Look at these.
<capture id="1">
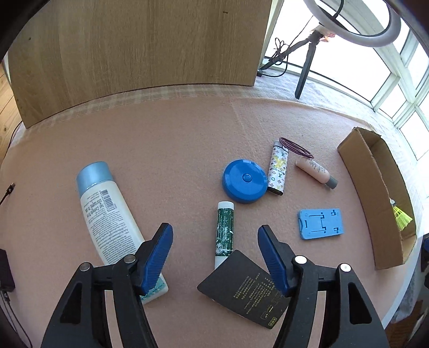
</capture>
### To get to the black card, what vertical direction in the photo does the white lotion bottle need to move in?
down

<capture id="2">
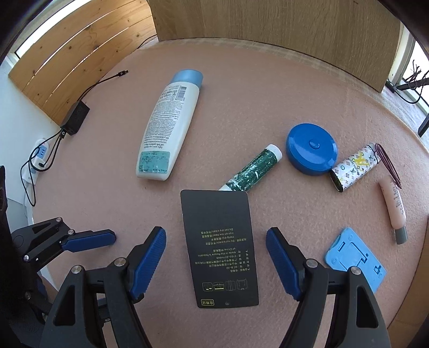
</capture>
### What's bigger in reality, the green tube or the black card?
the black card

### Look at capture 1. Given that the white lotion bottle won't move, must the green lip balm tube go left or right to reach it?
left

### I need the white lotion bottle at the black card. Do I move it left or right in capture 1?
right

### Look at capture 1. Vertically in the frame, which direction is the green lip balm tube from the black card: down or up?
up

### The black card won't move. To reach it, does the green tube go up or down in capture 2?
down

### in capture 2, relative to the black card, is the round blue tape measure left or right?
right

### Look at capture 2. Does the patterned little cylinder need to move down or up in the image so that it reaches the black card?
down

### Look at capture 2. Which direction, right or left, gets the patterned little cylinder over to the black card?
left

